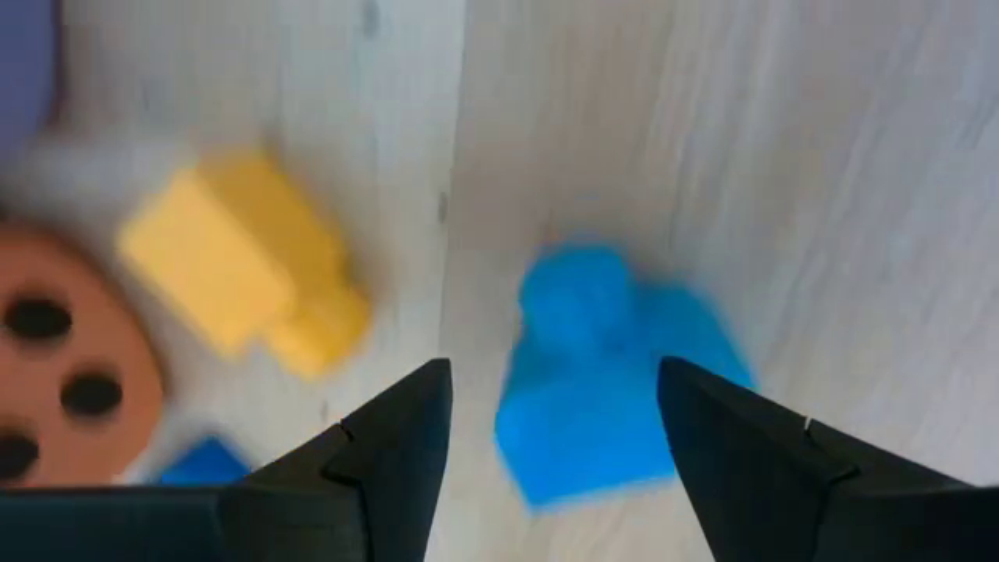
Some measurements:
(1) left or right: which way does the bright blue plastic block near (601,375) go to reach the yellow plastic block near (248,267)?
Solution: Left.
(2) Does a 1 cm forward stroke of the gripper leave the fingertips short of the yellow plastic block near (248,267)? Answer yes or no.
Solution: Yes.
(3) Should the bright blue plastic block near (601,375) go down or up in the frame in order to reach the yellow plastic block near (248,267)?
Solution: Up.
